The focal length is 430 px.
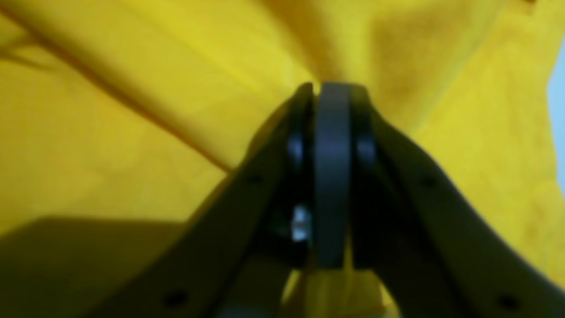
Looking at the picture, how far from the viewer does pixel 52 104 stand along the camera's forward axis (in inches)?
4.44

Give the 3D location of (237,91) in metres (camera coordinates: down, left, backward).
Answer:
(-0.018, 0.011, -0.117)

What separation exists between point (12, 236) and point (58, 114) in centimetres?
3.1

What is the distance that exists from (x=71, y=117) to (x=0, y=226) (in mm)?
30

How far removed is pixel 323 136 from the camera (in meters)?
0.089

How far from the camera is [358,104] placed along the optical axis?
0.098m

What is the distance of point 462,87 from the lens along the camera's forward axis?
12.3 cm

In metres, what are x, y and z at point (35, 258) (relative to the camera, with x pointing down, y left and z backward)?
(0.024, 0.058, -0.112)

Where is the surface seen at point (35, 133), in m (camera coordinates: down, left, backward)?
(-0.006, 0.059, -0.112)

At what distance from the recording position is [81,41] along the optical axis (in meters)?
0.109

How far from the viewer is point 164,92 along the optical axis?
0.113 m

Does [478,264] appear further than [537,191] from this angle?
No

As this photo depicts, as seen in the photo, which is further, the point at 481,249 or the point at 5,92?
the point at 5,92

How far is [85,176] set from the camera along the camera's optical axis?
11.4cm

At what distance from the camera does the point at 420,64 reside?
11.7 cm

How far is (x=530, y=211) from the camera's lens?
125 millimetres

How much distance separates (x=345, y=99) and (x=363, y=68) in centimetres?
2.4

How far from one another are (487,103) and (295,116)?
65 mm

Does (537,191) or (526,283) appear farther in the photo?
(537,191)

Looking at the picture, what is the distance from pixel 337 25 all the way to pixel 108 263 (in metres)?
0.085

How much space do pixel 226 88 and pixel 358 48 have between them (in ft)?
0.123
